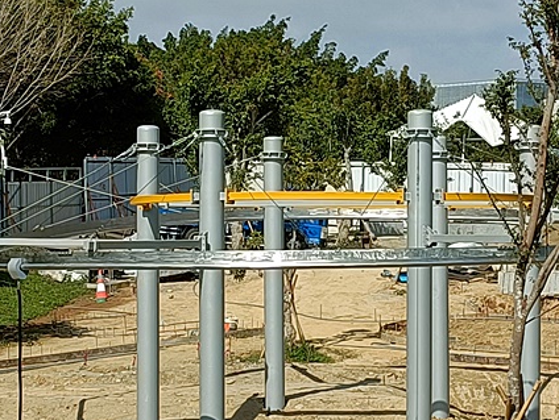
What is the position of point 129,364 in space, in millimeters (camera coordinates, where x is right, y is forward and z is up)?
(-2505, 21257, -2589)

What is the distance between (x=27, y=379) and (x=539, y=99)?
12.0 metres

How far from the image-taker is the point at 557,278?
29558 mm

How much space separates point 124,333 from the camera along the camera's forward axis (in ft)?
86.3

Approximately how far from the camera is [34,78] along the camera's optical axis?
129ft

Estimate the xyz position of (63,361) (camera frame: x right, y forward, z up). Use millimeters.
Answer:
(-3621, 21414, -2556)

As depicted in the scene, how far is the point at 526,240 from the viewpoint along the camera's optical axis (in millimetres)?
9130

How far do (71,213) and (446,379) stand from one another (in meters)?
26.0

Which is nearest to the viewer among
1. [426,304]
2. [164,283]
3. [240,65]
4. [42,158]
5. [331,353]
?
[426,304]

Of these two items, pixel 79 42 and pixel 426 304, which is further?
pixel 79 42

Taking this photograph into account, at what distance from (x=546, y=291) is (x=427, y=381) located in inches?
713

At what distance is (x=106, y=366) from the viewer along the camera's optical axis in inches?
827

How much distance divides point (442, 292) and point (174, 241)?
143 inches

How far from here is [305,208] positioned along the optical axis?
16.3m

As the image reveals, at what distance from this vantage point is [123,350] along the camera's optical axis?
22.5 m

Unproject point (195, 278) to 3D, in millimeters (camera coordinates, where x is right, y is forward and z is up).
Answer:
(-2258, 34252, -1857)

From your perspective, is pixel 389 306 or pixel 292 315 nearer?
pixel 292 315

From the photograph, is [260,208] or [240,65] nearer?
[260,208]

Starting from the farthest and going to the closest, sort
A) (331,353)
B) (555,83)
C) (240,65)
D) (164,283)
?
(240,65), (164,283), (331,353), (555,83)

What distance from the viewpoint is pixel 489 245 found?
10989 millimetres

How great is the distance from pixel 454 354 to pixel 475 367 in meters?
1.45

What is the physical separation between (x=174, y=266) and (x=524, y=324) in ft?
9.95

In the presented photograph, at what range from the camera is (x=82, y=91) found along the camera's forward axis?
43493 millimetres
